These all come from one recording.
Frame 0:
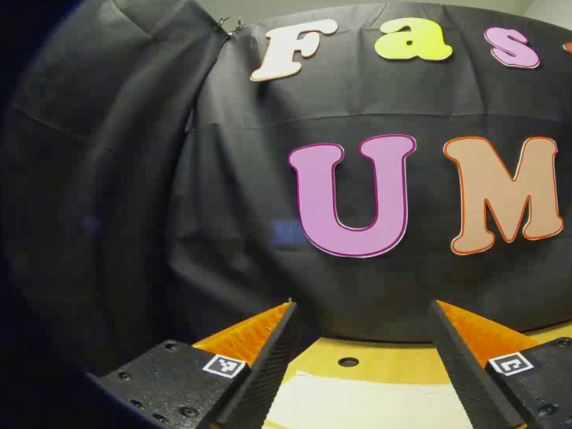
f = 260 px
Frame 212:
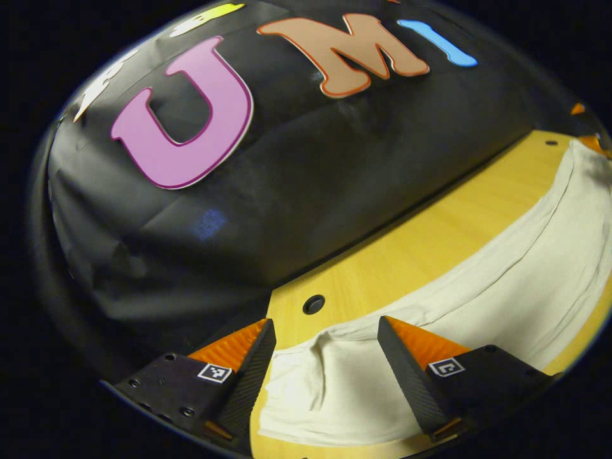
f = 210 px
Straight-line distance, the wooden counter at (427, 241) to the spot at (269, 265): 333 millimetres.
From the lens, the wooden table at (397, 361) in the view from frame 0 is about 478 millimetres away.
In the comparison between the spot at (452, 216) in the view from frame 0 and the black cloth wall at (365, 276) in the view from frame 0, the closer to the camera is the spot at (452, 216) in the view from frame 0.
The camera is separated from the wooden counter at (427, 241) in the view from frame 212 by 324 millimetres.
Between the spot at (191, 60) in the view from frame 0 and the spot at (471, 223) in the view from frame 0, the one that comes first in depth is the spot at (471, 223) in the view from frame 0.
